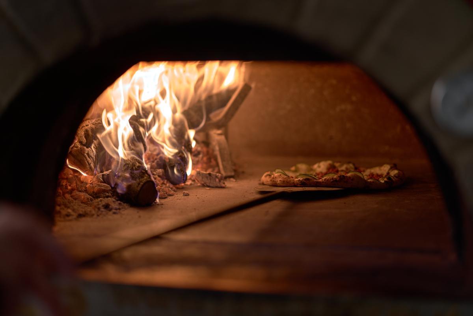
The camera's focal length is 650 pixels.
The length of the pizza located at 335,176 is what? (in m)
0.30 m.
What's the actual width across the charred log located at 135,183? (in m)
0.09 m.
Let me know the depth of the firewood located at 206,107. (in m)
1.49 m.
